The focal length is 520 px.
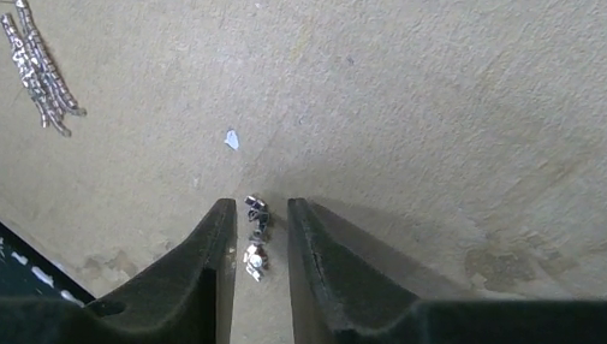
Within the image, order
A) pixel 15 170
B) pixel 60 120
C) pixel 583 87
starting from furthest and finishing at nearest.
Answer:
pixel 15 170
pixel 60 120
pixel 583 87

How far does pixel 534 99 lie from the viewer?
4.63 inches

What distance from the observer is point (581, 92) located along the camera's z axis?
0.113m

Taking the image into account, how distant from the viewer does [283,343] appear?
17.1 centimetres

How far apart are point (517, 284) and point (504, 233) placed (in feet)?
0.044

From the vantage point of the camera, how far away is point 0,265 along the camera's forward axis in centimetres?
22.9

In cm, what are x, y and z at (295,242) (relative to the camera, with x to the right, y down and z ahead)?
(-0.2, 1.7, 12.5)

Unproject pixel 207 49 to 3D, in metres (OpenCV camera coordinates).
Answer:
(-0.028, -0.036, 0.150)

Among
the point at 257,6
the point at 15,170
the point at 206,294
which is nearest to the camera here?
the point at 206,294

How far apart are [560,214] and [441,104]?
37 mm

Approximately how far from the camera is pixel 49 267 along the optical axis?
219 millimetres

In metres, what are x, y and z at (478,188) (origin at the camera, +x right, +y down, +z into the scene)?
(0.042, 0.004, 0.129)

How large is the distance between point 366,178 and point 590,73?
57 mm

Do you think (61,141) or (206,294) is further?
(61,141)

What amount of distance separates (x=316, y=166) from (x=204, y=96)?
1.60 inches

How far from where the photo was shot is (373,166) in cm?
13.9

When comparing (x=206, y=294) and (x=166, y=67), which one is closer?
(x=206, y=294)

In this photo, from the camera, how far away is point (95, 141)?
7.16 inches

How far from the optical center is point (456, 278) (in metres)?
0.138

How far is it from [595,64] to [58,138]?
0.173 metres

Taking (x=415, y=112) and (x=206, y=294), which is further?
(x=415, y=112)

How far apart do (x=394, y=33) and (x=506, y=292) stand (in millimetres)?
70

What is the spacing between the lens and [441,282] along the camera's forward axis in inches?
5.53
